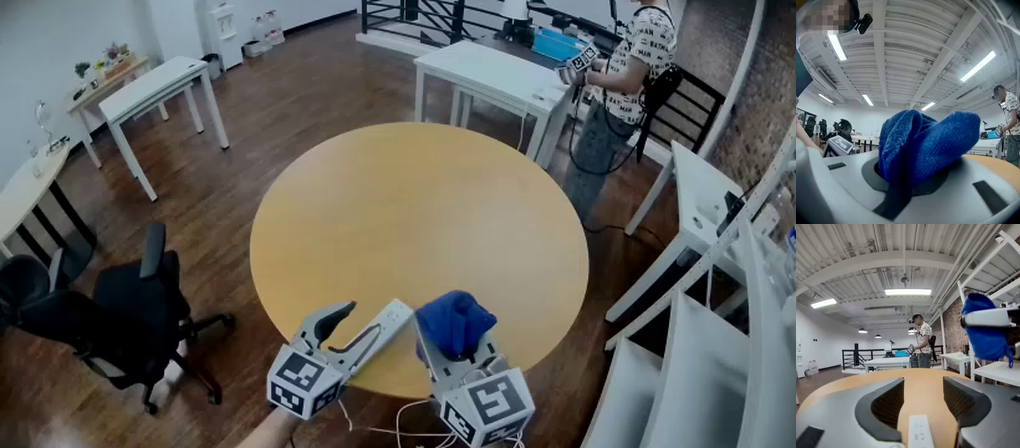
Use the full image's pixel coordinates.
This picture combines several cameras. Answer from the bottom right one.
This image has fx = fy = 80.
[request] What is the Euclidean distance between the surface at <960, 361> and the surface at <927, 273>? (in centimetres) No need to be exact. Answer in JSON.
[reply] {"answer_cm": 219}
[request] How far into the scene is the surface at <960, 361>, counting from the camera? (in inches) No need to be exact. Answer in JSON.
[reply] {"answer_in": 43}
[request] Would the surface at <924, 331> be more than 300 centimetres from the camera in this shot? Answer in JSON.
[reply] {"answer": false}
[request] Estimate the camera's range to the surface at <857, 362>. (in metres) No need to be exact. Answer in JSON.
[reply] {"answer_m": 3.04}
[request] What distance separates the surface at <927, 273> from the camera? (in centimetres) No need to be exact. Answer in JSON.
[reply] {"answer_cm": 186}
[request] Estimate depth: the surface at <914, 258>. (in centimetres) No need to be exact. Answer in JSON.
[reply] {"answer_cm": 123}
